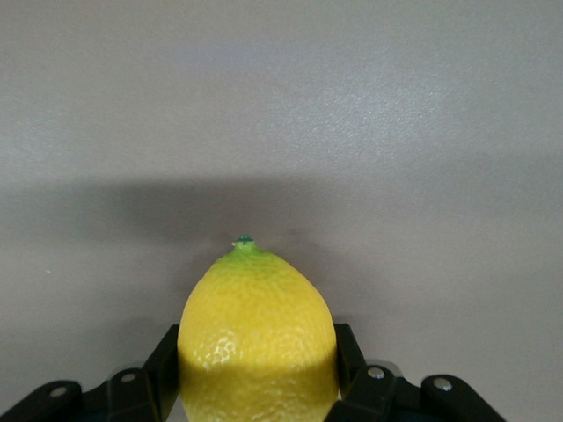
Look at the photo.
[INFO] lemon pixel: (257, 338)
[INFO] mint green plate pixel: Not in this picture.
